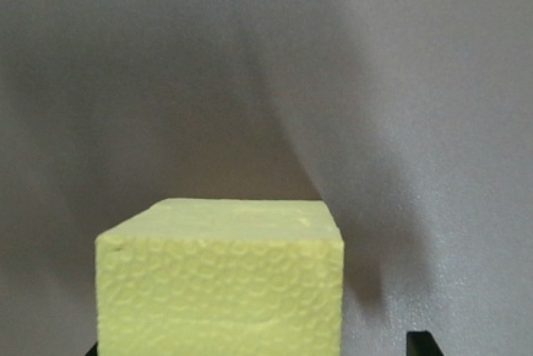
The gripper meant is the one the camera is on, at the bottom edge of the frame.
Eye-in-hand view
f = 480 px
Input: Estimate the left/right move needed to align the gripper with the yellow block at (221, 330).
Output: 7mm to the left
